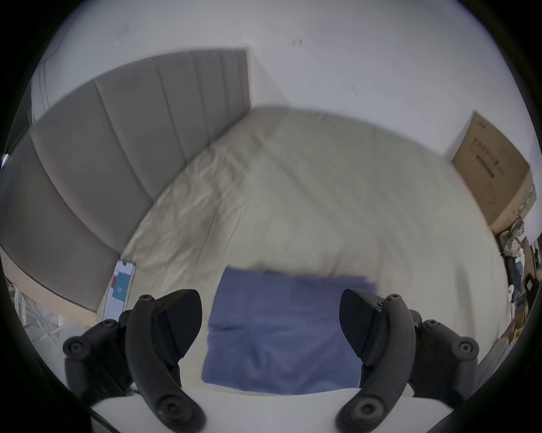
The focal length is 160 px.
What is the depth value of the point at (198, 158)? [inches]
It's about 18.6 inches away.
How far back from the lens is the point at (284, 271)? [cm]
Looks like 27.1 centimetres.
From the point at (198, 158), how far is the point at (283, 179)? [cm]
Around 30.0 centimetres, point to point.
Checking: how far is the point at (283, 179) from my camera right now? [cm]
About 40.7 centimetres.
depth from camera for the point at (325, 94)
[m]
Close to 0.685 metres.
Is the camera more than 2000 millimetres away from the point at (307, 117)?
No
